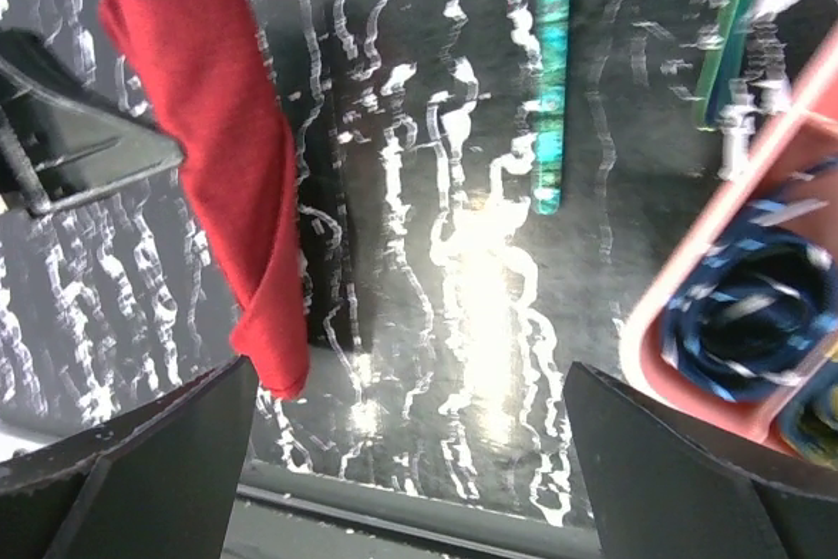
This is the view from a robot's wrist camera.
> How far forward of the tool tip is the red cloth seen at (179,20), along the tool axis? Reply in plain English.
Ignoring sideways offset, the red cloth seen at (179,20) is ahead of the fingertips along the tool axis by 20.7 centimetres.
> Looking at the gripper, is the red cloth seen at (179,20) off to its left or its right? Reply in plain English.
To line up with the red cloth seen at (179,20), the gripper must shift left.
